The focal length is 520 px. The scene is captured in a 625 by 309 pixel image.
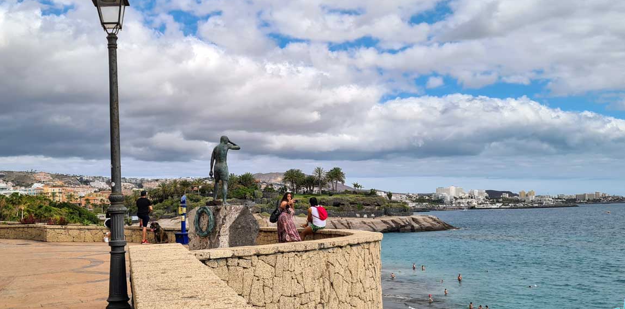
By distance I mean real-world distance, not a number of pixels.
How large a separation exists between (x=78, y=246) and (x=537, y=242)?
66310 mm

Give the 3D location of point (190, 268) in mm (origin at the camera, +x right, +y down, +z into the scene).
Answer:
(-1154, 1085, 4941)

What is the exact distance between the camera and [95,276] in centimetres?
1028

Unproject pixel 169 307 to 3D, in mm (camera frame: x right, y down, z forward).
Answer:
(-844, 898, 3066)

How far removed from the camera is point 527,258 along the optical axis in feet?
172

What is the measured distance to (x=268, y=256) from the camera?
7458mm

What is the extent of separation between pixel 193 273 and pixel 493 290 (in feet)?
112

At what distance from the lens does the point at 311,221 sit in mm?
11815

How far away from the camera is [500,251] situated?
59676 mm

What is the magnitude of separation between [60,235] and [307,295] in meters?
15.0

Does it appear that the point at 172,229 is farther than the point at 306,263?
Yes

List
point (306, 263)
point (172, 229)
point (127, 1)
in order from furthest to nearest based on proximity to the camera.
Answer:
point (172, 229) → point (306, 263) → point (127, 1)

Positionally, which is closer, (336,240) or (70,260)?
(336,240)

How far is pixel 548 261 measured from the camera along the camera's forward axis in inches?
1953

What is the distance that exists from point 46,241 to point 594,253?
54.2 m

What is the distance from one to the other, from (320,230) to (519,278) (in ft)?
109

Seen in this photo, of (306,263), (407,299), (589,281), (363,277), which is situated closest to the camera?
(306,263)

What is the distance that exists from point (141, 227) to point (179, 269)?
1418cm

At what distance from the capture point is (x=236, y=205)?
11.4 metres

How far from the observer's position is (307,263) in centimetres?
807

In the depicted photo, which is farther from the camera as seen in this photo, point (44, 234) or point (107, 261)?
point (44, 234)

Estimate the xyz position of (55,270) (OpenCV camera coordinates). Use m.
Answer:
(-5.48, 2.47, 11.11)

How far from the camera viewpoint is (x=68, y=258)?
1334 cm
